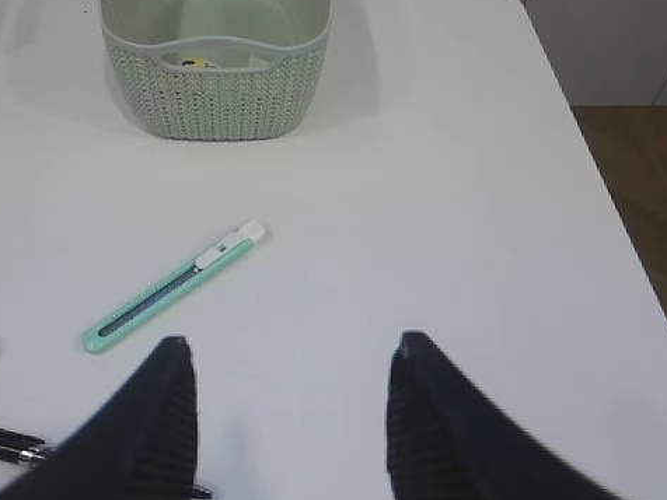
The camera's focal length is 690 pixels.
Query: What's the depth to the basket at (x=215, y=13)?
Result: 57.9 cm
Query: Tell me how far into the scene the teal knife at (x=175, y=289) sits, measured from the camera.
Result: 40.2 cm
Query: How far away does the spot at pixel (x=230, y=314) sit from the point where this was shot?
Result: 40.5 cm
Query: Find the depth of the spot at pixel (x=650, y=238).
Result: 141.7 cm
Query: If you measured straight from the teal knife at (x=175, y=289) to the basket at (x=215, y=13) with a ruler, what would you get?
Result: 28.8 cm
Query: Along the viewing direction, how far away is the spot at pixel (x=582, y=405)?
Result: 39.6 cm
